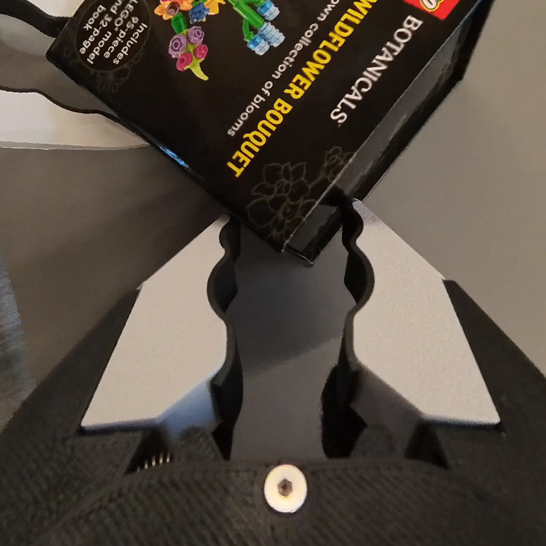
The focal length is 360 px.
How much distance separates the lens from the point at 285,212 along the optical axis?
110 millimetres

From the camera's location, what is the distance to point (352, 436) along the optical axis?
15.8cm

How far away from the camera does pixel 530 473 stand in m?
0.056

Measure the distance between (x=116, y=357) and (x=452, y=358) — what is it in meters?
0.070

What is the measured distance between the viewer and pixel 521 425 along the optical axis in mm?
62

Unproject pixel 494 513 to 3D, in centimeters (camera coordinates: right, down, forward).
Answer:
(3.0, 3.2, 4.9)

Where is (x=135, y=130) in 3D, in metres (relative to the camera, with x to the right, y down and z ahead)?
(-0.051, -0.054, 0.130)

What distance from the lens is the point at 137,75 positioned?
0.424 ft

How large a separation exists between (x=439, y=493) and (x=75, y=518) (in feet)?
0.162

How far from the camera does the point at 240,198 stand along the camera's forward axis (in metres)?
0.115

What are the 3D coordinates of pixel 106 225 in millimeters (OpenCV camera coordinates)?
(-92, -28, 201)

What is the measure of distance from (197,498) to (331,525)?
1.8 cm

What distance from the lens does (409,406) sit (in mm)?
66

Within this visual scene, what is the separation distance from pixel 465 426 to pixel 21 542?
69mm

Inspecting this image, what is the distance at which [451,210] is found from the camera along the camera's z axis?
15.0 centimetres

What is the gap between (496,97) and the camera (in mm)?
146
